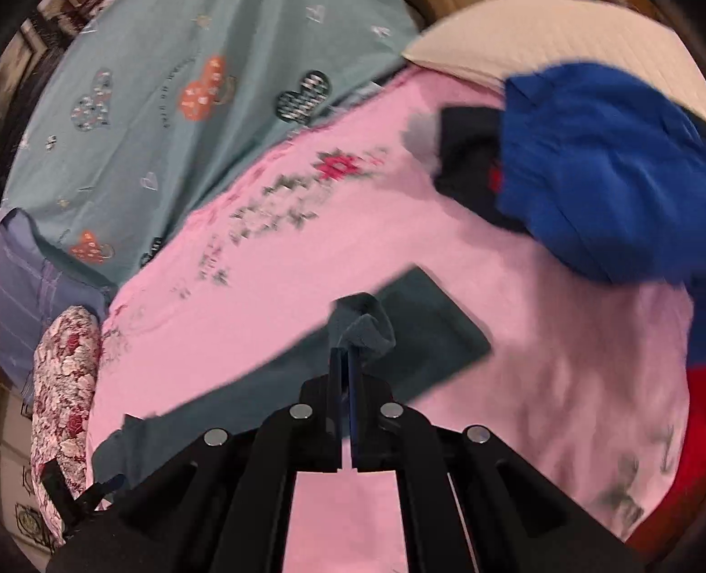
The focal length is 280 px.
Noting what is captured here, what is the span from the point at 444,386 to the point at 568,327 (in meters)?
0.10

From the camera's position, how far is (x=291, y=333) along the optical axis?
26.4cm

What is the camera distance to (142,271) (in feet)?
2.04

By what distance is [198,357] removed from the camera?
0.32m

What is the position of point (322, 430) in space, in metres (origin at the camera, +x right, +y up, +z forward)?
(-0.009, -0.042, 0.073)

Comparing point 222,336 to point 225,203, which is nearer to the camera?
point 222,336

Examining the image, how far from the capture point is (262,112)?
0.52 m

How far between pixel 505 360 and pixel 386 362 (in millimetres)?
87

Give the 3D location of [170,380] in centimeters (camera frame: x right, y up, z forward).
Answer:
(-27.0, -14.1, 33.3)

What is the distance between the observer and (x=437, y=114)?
0.25 m

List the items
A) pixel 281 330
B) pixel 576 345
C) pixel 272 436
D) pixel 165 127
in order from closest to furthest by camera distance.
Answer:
pixel 272 436, pixel 576 345, pixel 281 330, pixel 165 127

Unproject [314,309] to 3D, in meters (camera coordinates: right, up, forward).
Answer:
(-0.038, -0.022, 0.271)

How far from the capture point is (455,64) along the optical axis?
330mm

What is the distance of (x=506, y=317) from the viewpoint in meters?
0.18

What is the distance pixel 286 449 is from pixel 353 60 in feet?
2.32

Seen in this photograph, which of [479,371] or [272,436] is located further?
[479,371]

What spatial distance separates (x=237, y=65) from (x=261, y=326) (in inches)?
22.25

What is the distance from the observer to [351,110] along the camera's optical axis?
516mm

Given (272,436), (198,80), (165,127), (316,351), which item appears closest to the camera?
(272,436)

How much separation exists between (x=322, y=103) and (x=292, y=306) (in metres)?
0.49

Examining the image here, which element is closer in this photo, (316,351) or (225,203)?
(316,351)

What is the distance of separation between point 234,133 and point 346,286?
0.51m

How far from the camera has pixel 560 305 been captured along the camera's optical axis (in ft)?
0.53
